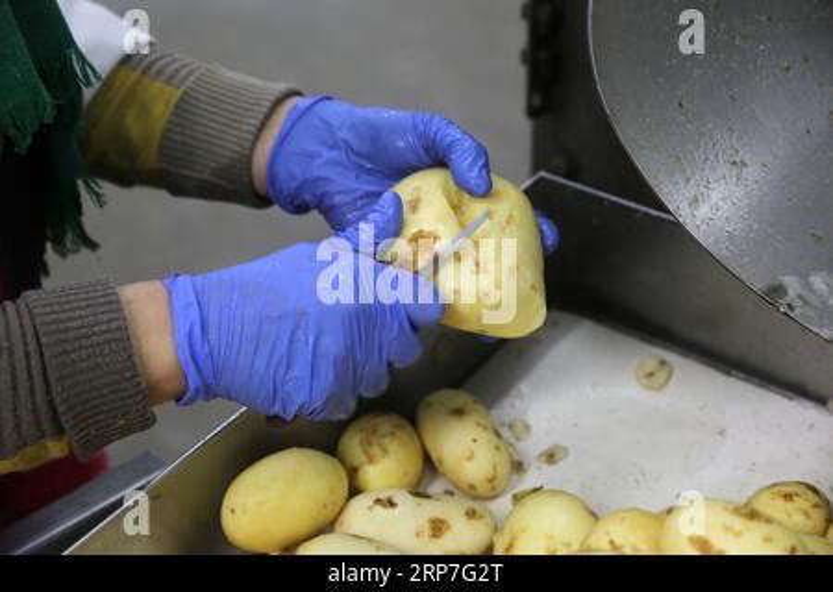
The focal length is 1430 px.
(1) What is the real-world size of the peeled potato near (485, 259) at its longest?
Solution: About 0.115 m.
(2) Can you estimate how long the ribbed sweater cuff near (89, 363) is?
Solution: About 0.087 m.
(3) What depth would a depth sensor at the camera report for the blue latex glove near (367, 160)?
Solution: About 0.940 m.
